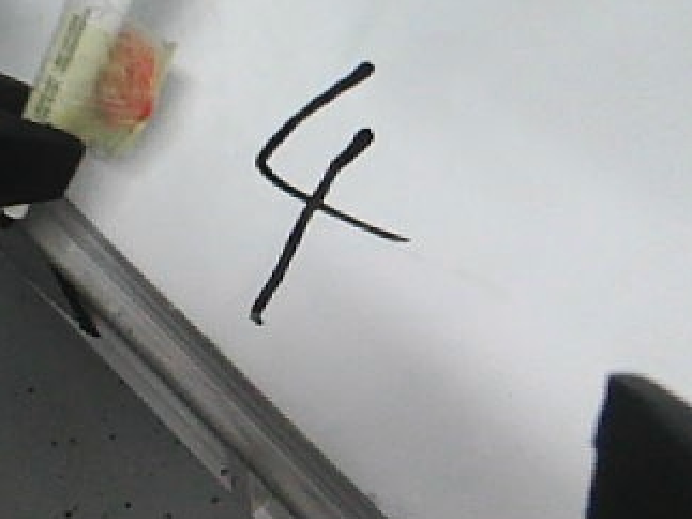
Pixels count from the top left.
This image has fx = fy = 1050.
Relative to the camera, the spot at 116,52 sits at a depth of 0.29 meters.
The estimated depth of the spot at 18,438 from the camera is 1.20 meters.
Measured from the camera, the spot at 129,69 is 0.29 meters away.
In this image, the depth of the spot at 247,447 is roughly 0.32 meters.
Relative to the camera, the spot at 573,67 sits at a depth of 0.27 meters.
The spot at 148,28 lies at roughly 0.31 meters from the camera.
